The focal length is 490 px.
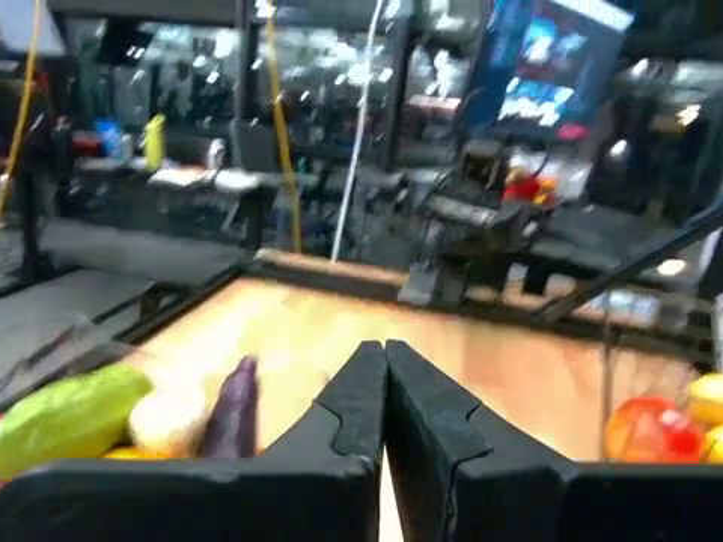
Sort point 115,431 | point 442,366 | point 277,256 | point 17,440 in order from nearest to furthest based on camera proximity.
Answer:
point 17,440
point 115,431
point 442,366
point 277,256

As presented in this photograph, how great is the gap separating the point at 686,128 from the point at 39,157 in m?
3.915

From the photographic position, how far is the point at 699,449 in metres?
0.422

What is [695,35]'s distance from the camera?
323.6cm

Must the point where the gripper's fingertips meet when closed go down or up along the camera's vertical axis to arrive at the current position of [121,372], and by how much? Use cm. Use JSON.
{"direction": "down", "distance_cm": 4.8}

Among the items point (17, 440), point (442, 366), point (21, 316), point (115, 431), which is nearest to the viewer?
point (17, 440)

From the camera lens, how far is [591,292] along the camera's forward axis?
73.5 centimetres

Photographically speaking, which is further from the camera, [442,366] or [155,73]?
[155,73]

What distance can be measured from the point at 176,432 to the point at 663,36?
3.987 m

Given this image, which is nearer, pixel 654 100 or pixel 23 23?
pixel 23 23

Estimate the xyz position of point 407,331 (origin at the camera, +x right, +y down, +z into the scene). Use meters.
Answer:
(0.066, 0.088, 0.710)

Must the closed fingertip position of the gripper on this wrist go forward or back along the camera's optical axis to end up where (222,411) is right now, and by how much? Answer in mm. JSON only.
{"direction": "forward", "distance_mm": 215}

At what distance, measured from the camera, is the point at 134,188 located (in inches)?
85.76

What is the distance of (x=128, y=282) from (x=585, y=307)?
115.33 inches

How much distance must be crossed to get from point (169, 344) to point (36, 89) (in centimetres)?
213.2

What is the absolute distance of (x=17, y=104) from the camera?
2106 millimetres

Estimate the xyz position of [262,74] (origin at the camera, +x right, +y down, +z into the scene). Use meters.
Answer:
(-0.708, -1.407, 3.466)

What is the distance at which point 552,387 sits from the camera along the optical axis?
0.600 meters

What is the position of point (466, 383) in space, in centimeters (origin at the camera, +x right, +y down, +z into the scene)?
(12.5, 13.4, 58.6)

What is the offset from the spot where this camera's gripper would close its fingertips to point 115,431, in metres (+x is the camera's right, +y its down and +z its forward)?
(-0.157, 0.078, 0.181)

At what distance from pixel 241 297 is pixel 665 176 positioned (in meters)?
3.648

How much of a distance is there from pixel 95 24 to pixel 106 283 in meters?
1.882

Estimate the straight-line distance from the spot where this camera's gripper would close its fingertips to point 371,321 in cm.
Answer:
62.3

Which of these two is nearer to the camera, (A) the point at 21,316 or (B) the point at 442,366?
(B) the point at 442,366

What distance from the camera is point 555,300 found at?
2.512 ft

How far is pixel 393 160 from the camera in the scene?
4.379 ft

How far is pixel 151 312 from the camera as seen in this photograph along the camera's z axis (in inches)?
25.36
